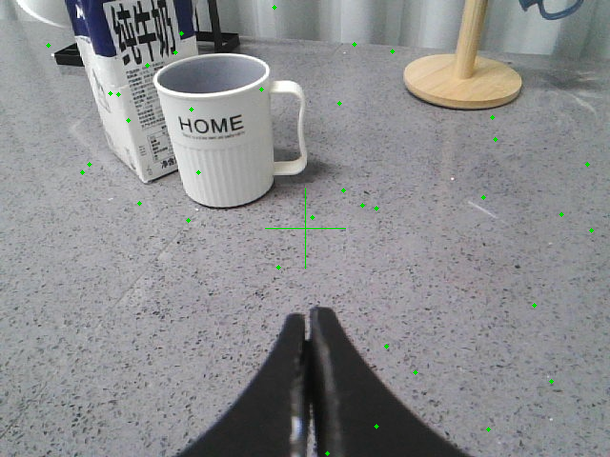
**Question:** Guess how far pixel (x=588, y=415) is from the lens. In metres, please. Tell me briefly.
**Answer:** Approximately 0.219 m.

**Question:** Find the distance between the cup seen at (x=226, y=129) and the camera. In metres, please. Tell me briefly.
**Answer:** Estimated at 0.306 m.

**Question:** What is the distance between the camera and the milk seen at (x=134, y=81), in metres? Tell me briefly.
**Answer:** 0.341 m or so.

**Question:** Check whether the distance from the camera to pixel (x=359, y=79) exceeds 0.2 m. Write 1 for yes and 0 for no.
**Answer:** 1

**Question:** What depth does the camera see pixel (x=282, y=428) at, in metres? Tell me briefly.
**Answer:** 0.068 m, roughly.

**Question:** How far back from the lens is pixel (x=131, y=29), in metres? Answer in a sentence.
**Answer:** It's about 0.323 m away.

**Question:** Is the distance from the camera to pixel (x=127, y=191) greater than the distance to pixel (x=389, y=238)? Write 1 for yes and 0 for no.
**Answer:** 1

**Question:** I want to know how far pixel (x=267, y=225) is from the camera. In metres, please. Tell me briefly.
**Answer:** About 0.343 m.

